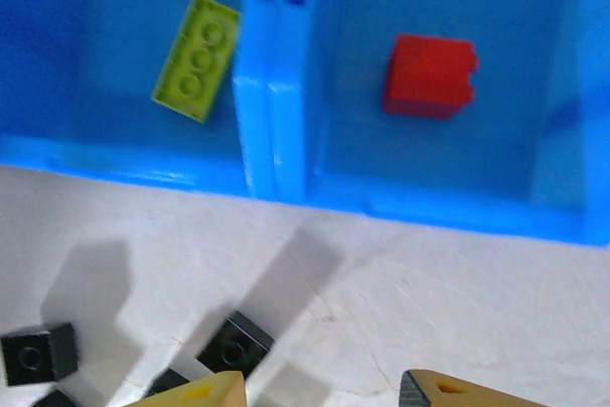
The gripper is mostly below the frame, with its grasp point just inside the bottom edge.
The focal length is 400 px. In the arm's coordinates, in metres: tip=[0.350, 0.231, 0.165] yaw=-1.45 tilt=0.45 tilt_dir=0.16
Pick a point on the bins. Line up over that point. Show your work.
Bins: pixel (273, 101)
Where the gripper would land: (328, 299)
Offset right in the picture ≈ -0.016 m
Offset up in the picture ≈ 0.083 m
Picture right, in the arm's axes = (cos(yaw), sin(yaw)) = (cos(-1.45), sin(-1.45)) = (0.121, -0.993)
Picture up, in the arm's axes = (-sin(yaw), cos(yaw)) = (0.993, 0.121)
Move = offset right * picture right + offset up * picture up = -0.016 * (0.121, -0.993) + 0.083 * (0.993, 0.121) = (0.080, 0.026) m
New position = tip + move = (0.350, 0.231) + (0.080, 0.026) = (0.430, 0.257) m
Length of the move = sqrt(0.080^2 + 0.026^2) = 0.084 m
Lined up before moving (within 0.02 m)? 0.084 >= 0.02, so no
